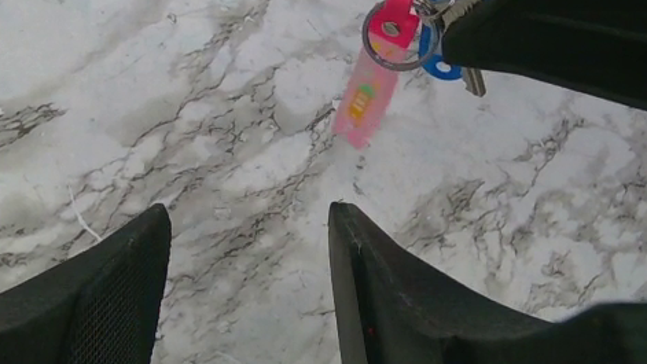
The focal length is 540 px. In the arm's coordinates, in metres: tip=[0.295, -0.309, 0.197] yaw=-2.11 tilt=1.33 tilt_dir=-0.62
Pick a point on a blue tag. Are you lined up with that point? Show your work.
Blue tag: at (443, 72)
Spot straight below the gripper: (162, 312)
Error right in the picture ≈ 0.086 m
Error up in the picture ≈ 0.074 m
Picture right, in the arm's axes = (cos(yaw), sin(yaw)) = (cos(-2.11), sin(-2.11)) = (-0.513, -0.858)
Picture up, in the arm's axes = (-sin(yaw), cos(yaw)) = (0.858, -0.513)
Move = error right * picture right + error up * picture up = 0.086 * (-0.513, -0.858) + 0.074 * (0.858, -0.513) = (0.019, -0.112) m
Goal = tip + move = (0.295, -0.309) + (0.019, -0.112) = (0.314, -0.421) m
Distance to move = sqrt(0.019^2 + (-0.112)^2) = 0.114 m
Lined up (within 0.02 m)? 0.114 >= 0.02, so no
